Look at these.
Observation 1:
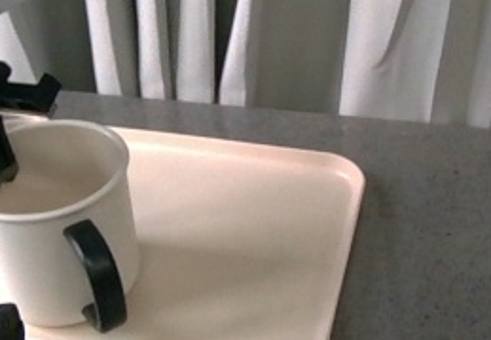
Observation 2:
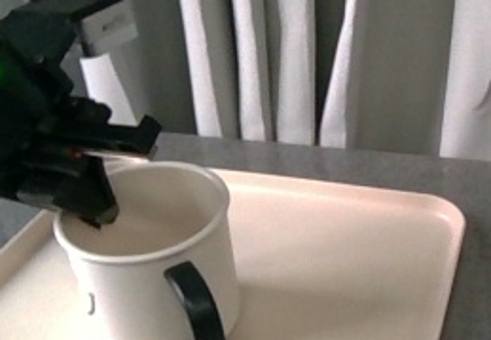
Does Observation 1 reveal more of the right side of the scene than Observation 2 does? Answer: Yes.
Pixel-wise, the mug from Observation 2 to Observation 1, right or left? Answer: Left.
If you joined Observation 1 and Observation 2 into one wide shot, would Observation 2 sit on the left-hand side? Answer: Yes.
